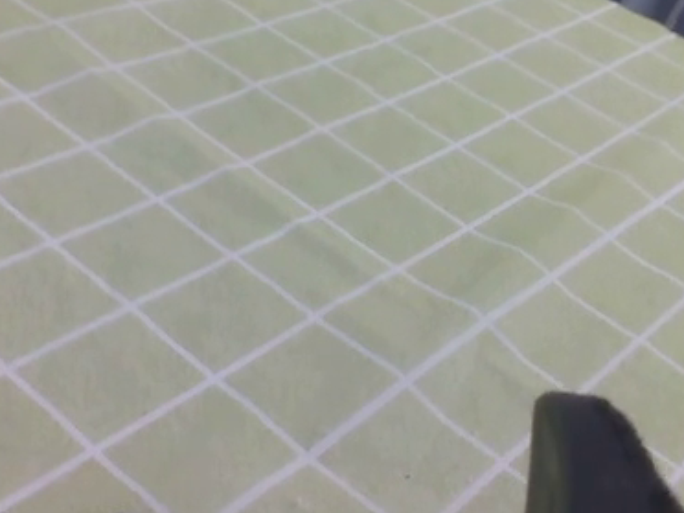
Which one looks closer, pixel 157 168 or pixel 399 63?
pixel 157 168

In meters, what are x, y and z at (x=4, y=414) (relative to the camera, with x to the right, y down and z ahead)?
(-0.093, 0.044, 0.307)

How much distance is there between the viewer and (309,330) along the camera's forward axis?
364 millimetres

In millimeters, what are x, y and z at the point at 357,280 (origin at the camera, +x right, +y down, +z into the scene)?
(5, 8, 389)

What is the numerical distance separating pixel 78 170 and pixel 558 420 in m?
0.319

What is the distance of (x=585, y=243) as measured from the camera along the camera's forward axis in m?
0.441

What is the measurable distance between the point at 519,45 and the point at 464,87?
0.214 feet

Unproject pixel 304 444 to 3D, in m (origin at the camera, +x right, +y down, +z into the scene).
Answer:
(-0.011, 0.055, 0.324)

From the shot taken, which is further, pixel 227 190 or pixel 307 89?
pixel 307 89

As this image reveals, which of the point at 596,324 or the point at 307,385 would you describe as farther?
the point at 596,324

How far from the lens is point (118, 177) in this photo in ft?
1.328

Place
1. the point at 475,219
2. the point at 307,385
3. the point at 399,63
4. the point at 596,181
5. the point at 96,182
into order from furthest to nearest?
the point at 399,63, the point at 596,181, the point at 475,219, the point at 96,182, the point at 307,385

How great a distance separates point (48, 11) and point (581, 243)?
0.251 meters

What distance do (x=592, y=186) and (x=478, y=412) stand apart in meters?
0.161

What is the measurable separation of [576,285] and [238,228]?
127 millimetres

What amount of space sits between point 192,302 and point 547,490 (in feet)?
0.872

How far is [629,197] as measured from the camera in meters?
0.476

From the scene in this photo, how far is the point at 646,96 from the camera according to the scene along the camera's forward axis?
557 mm

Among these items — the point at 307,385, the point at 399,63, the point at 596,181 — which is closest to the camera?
the point at 307,385

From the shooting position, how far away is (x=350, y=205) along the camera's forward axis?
0.425 metres

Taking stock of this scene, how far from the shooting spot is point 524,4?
61.2 cm

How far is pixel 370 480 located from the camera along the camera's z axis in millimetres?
319

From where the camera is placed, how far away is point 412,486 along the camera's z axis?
32.1 cm
